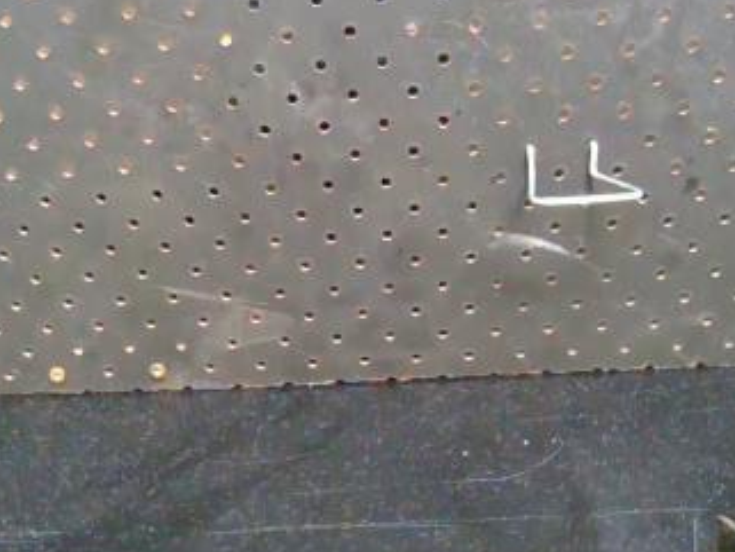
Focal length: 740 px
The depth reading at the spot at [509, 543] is 29 cm.
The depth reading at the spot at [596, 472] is 32 cm.
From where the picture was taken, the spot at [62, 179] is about 33 cm away.
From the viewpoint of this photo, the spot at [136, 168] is 33 cm away.
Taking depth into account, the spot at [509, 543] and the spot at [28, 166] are 26 cm apart.
